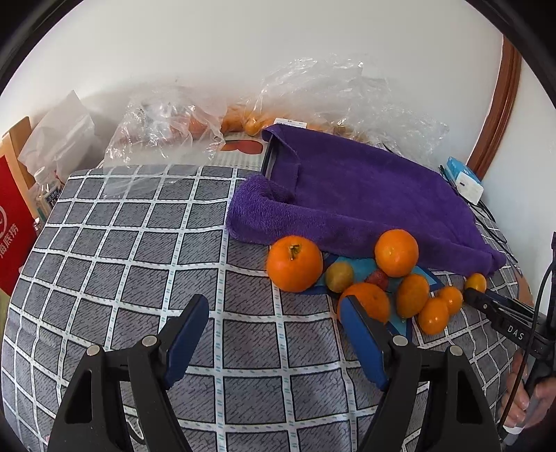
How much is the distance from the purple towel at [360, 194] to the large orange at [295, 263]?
Estimated: 167 millimetres.
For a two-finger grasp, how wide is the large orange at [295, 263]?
I'd estimate 42 millimetres.
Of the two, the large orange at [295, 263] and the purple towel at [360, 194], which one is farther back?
It's the purple towel.
